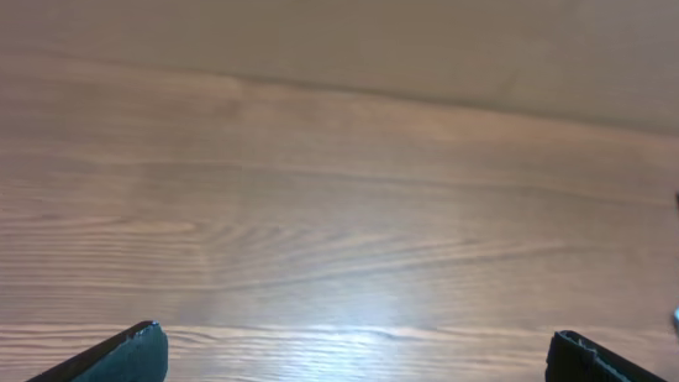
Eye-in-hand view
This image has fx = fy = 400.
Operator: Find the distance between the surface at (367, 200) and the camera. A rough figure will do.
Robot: From the look of it, the surface at (367, 200) is 555 mm from the camera.
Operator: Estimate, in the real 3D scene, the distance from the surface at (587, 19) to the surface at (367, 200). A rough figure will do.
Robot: The vector from the surface at (587, 19) to the surface at (367, 200) has a length of 395 mm.
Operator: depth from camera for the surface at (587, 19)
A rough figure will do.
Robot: The surface at (587, 19) has a depth from the camera of 541 mm.
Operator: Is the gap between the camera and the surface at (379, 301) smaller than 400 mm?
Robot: no
